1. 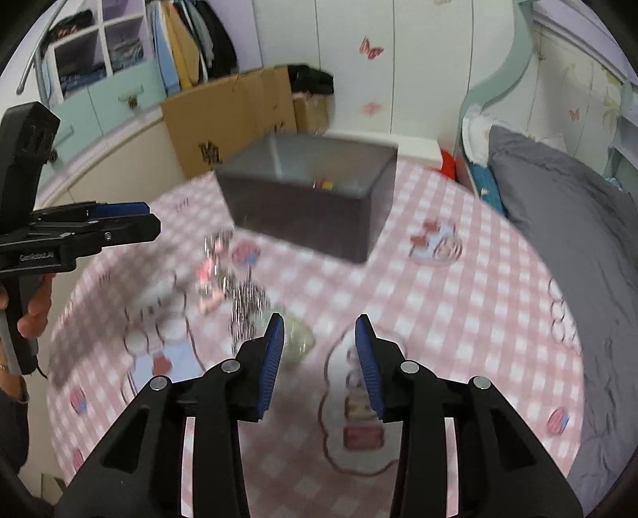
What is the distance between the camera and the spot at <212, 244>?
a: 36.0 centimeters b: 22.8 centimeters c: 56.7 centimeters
b
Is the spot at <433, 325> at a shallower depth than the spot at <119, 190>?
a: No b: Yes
b
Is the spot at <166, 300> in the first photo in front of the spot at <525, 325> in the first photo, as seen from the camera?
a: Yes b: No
b
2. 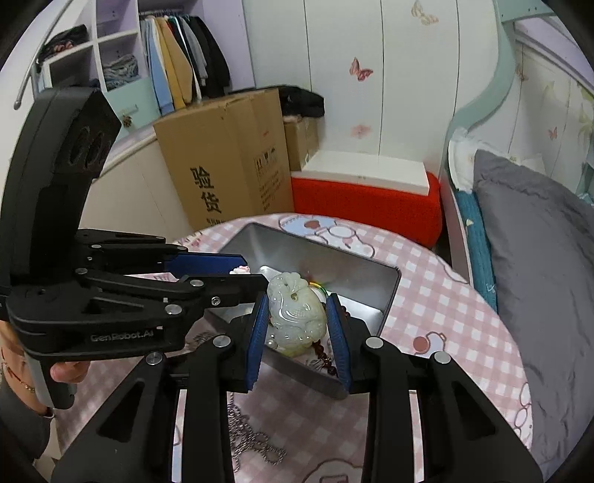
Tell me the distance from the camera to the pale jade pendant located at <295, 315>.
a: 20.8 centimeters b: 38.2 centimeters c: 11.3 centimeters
c
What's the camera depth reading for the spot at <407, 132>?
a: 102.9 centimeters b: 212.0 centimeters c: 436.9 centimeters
a
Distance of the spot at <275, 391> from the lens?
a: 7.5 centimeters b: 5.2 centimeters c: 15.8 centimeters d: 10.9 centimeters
c
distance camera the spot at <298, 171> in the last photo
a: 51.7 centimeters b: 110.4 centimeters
b
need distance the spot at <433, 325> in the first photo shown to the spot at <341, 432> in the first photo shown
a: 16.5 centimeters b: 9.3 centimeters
b
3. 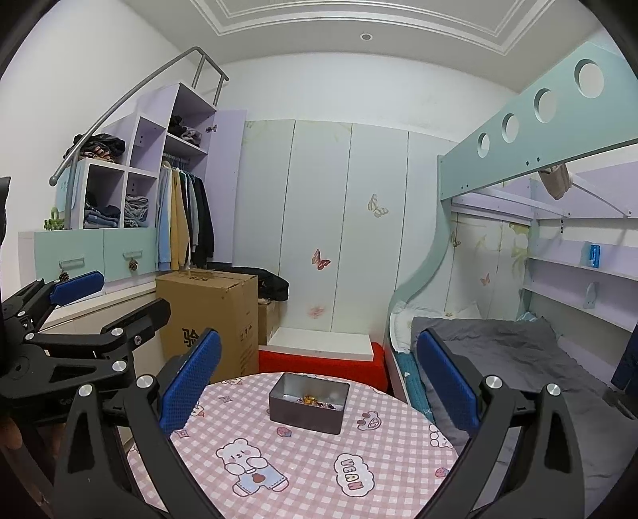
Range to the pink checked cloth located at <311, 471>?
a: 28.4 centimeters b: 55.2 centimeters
a
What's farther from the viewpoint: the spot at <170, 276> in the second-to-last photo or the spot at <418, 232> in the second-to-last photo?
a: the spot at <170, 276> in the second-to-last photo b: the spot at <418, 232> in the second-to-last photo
b
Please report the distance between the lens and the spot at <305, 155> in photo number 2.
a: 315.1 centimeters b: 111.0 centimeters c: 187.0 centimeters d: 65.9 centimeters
b
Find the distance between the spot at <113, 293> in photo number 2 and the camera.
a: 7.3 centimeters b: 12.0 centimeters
a
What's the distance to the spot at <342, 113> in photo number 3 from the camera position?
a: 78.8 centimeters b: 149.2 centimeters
b
